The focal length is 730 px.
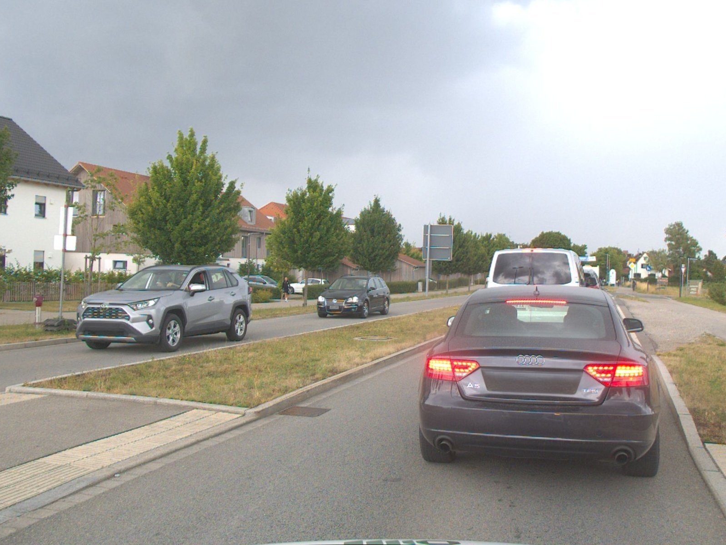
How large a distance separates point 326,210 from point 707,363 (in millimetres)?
29312

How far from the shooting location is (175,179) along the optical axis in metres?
27.4

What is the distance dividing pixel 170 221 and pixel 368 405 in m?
20.5

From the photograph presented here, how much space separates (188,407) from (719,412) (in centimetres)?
569

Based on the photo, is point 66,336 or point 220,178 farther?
point 220,178

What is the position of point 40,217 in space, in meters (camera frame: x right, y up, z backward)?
(-17.96, 2.92, -40.77)

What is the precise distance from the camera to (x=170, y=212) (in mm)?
27429

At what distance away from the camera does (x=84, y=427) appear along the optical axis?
23.1ft

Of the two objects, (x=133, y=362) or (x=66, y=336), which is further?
(x=66, y=336)

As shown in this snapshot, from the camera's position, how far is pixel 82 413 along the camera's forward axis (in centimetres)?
774

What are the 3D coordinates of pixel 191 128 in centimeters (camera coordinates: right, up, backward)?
(-672, 537, -2868)

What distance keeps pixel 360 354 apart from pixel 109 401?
207 inches

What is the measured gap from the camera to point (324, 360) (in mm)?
12032

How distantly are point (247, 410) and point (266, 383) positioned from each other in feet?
5.70

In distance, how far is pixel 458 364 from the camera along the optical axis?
523cm

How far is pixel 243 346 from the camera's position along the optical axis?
46.5ft

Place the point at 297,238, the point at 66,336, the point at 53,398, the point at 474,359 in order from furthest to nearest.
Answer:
the point at 297,238
the point at 66,336
the point at 53,398
the point at 474,359

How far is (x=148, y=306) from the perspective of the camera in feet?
44.9

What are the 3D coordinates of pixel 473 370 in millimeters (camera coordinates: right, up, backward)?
(778, -653, -5139)

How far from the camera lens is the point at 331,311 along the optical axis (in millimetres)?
25434

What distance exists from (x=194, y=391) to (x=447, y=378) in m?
4.62

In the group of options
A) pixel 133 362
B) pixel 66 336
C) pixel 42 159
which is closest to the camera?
pixel 133 362

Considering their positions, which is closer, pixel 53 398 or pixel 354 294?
pixel 53 398
